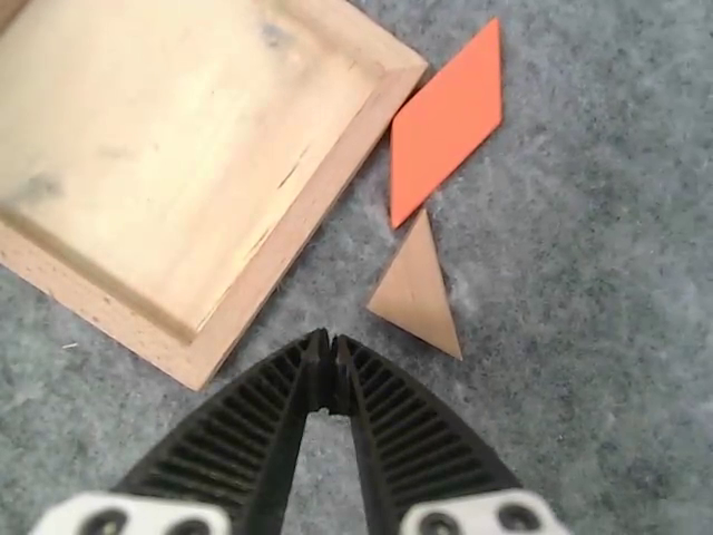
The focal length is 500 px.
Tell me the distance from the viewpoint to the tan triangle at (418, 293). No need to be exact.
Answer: It's roughly 6 in from the lens.
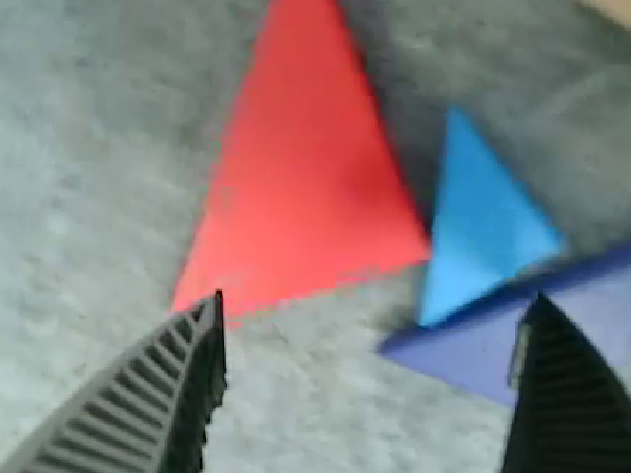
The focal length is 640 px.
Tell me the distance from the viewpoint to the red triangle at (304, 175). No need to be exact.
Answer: It's roughly 6 in from the lens.
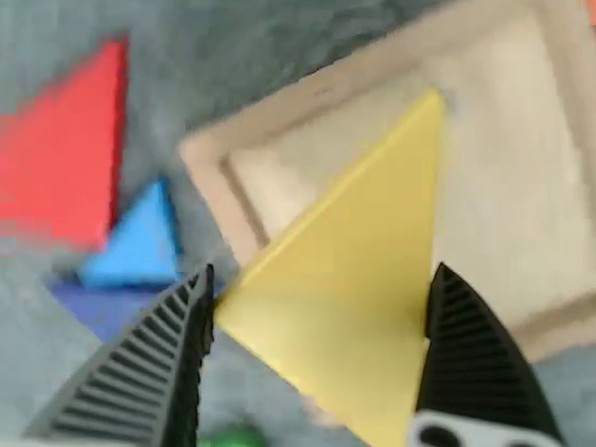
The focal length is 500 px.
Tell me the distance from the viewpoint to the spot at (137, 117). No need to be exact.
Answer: It's roughly 6 in from the lens.
